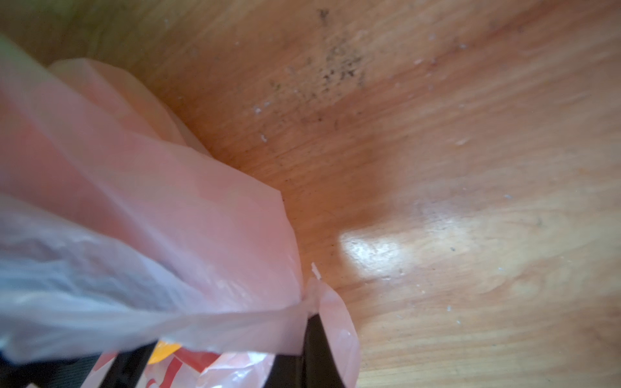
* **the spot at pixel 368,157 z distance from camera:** 10.9 cm
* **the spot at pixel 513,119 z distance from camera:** 9.0 cm
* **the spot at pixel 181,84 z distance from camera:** 12.8 cm
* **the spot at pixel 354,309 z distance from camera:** 13.4 cm
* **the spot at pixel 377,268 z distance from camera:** 12.3 cm
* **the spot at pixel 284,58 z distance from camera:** 10.8 cm
